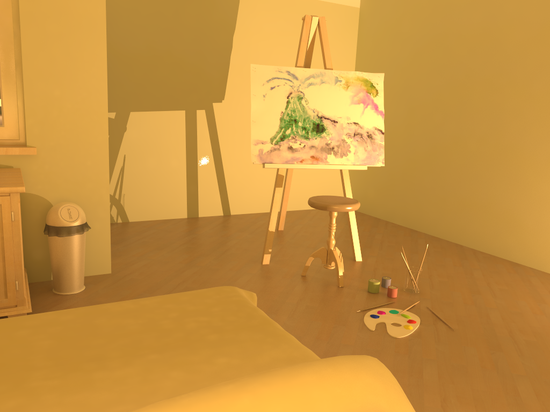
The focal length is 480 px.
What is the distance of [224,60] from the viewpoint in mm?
4723

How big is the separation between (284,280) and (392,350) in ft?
3.39

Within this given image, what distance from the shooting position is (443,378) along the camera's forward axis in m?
2.09

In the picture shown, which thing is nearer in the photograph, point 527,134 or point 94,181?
point 94,181

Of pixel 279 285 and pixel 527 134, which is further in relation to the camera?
pixel 527 134

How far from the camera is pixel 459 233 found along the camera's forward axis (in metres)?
4.35

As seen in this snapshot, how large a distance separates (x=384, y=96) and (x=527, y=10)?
1.65 m

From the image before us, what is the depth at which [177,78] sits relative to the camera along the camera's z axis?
4533 millimetres

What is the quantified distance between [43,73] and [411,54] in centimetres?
343

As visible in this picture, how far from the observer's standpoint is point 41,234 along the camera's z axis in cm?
292

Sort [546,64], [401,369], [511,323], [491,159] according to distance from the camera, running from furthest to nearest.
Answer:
[491,159] → [546,64] → [511,323] → [401,369]

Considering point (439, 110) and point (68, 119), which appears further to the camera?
point (439, 110)

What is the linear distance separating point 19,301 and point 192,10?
320 centimetres

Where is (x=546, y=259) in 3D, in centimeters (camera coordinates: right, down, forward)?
(208, 41, 365)

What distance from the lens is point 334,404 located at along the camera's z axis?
1.14 metres

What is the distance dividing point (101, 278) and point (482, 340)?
229 centimetres

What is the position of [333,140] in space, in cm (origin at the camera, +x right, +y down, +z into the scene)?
(44, -49, 358)

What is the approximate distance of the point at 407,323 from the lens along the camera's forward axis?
103 inches

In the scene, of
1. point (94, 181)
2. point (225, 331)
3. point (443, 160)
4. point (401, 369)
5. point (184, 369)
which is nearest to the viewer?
point (184, 369)

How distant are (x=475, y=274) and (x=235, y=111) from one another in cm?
276

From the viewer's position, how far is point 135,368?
127cm

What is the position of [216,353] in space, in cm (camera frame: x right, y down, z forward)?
(-17, 43, 137)

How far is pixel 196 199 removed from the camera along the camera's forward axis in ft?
16.0
